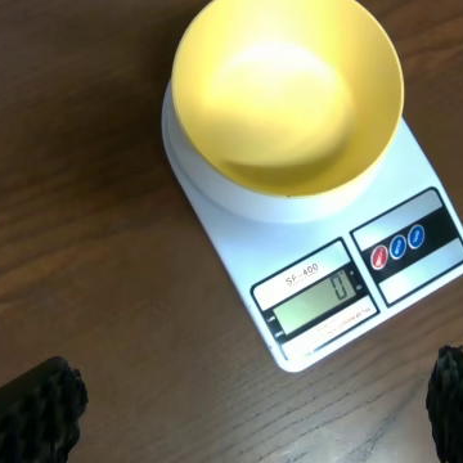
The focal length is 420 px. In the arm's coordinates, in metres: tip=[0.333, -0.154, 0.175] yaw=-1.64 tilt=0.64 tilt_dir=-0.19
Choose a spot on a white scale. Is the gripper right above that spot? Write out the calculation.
White scale: pixel (356, 290)
Going straight down, the gripper lands at: (230, 333)
Error right in the picture ≈ 0.079 m
Error up in the picture ≈ 0.029 m
Picture right, in the arm's axes = (cos(yaw), sin(yaw)) = (cos(-1.64), sin(-1.64)) = (-0.069, -0.998)
Picture up, in the arm's axes = (-sin(yaw), cos(yaw)) = (0.998, -0.069)
Move = error right × picture right + error up × picture up = 0.079 × (-0.069, -0.998) + 0.029 × (0.998, -0.069) = (0.023, -0.081) m
Goal = tip + move = (0.333, -0.154) + (0.023, -0.081) = (0.356, -0.235) m
Length of the move = √(0.023² + (-0.081)²) = 0.084 m
Lined up (within 0.02 m)? 0.084 ≥ 0.02, so no
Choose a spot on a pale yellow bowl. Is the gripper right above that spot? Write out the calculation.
Pale yellow bowl: pixel (286, 95)
Going straight down, the gripper lands at: (230, 333)
Error right in the picture ≈ 0.030 m
Error up in the picture ≈ 0.144 m
Picture right, in the arm's axes = (cos(yaw), sin(yaw)) = (cos(-1.64), sin(-1.64)) = (-0.069, -0.998)
Picture up, in the arm's axes = (-sin(yaw), cos(yaw)) = (0.998, -0.069)
Move = error right × picture right + error up × picture up = 0.030 × (-0.069, -0.998) + 0.144 × (0.998, -0.069) = (0.142, -0.040) m
Goal = tip + move = (0.333, -0.154) + (0.142, -0.040) = (0.475, -0.194) m
Length of the move = √(0.142² + (-0.040)²) = 0.148 m
Lined up (within 0.02 m)? 0.148 ≥ 0.02, so no
